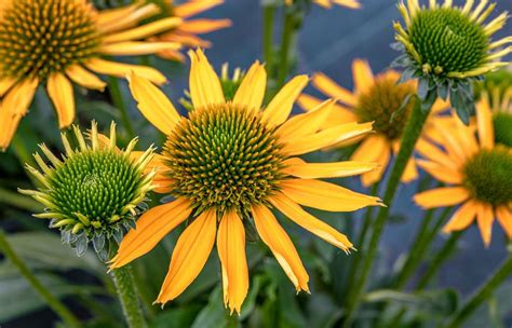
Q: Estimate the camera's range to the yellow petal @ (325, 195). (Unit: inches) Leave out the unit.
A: 12.9
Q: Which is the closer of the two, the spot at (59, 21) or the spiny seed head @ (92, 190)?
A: spiny seed head @ (92, 190)
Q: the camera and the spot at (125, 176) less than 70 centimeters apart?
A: yes
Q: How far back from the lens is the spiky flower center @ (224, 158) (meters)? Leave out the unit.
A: 0.331
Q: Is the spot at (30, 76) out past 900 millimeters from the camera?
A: no
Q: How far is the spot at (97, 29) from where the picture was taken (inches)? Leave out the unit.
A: 17.0
